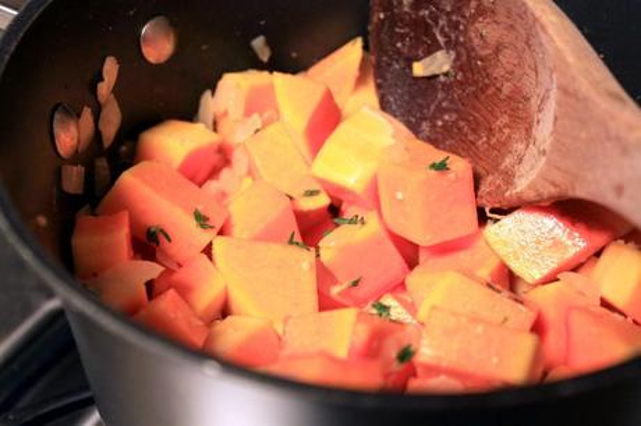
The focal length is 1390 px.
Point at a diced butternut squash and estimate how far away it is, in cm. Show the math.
Position in the image: (552, 238)
Edge pixels: (493, 249), (627, 224)
Apparent size = √((627 − 493)² + (249 − 224)²) = 136 px
True size ≈ 3.2 cm
Distance from the camera = focal length × true size / apparent size = 1390 × 3.2 / 136 = 32.7 cm
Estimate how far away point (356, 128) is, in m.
0.343
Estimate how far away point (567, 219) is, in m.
0.326
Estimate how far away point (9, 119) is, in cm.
29.2
